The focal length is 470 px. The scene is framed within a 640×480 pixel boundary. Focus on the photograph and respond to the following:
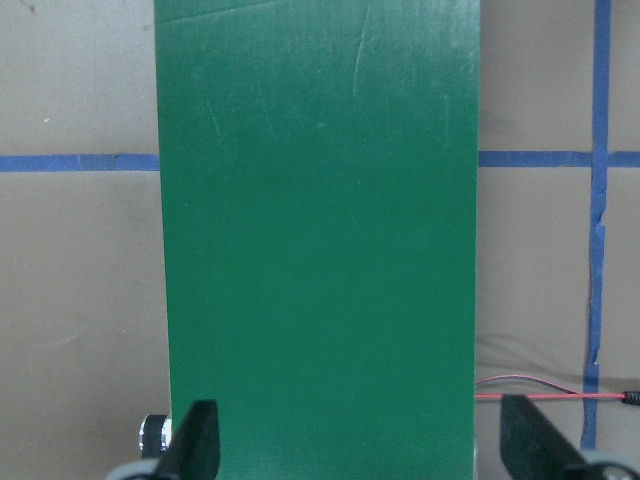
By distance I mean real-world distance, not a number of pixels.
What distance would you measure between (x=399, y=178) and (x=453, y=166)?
2.5 centimetres

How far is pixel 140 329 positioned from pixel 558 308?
267 mm

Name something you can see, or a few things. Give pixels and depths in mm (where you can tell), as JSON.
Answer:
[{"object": "belt", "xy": [320, 250], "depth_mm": 221}, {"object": "red wire", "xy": [546, 396]}]

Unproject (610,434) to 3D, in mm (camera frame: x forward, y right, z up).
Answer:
(302, 188, -127)

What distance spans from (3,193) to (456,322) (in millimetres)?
281

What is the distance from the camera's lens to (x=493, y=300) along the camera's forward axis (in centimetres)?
29.5

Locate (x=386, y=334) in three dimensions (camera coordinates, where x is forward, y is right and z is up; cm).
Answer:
(22.4, 3.1, -4.5)

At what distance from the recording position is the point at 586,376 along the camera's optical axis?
29.9 cm

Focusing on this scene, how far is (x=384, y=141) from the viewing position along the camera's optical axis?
8.56 inches

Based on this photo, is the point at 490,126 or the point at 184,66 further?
the point at 490,126

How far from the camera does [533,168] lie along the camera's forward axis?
0.29 meters

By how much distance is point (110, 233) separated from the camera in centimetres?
29.3

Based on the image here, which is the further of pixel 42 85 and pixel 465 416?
pixel 42 85

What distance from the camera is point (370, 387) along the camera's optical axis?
22.6cm

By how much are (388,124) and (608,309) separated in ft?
0.65

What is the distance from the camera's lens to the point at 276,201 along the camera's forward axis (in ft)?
0.72

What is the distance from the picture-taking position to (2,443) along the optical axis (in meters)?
0.30
